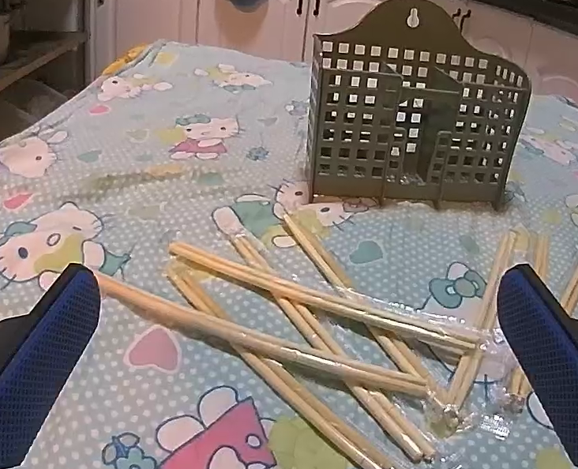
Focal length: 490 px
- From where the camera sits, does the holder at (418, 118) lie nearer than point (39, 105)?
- Yes.
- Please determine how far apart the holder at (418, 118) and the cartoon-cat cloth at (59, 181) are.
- 293 mm.
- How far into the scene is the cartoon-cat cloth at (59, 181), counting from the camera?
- 357 mm.
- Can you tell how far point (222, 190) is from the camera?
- 373 mm.
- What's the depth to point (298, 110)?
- 559 mm.
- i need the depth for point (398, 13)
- 376 mm.
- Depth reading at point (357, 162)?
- 372 mm.
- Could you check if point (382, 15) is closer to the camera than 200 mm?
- No.
